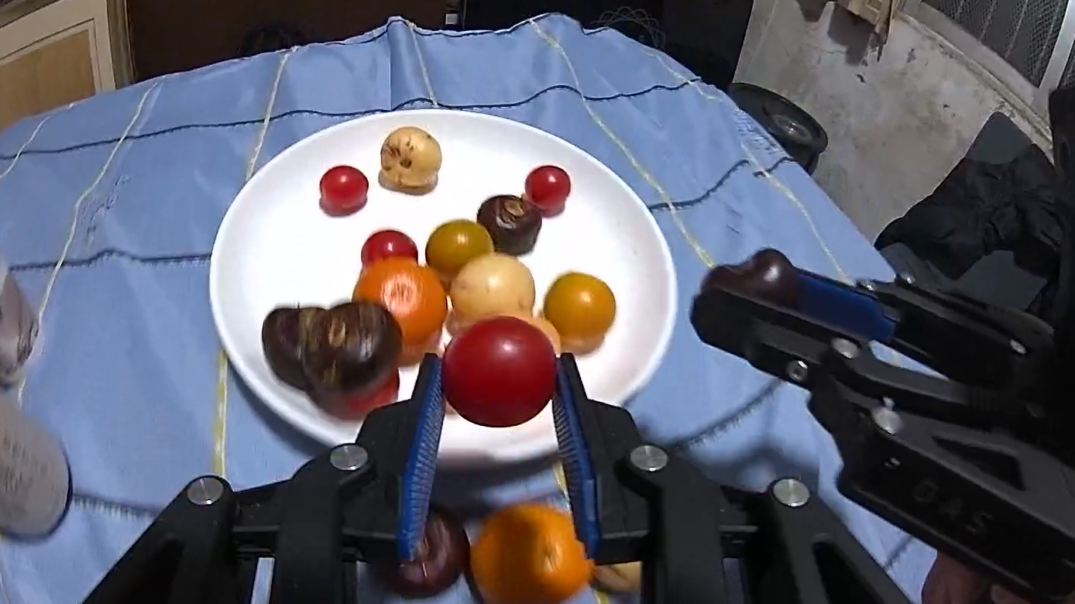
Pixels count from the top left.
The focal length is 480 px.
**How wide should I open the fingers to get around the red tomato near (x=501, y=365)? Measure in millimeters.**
27 mm.

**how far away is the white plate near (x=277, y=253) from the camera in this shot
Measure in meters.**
0.257 m.

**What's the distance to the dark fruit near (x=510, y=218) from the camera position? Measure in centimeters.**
27.7 cm.

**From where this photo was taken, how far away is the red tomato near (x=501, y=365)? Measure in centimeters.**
10.5 cm.

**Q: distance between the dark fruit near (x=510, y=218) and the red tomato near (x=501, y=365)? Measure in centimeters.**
17.8 cm.

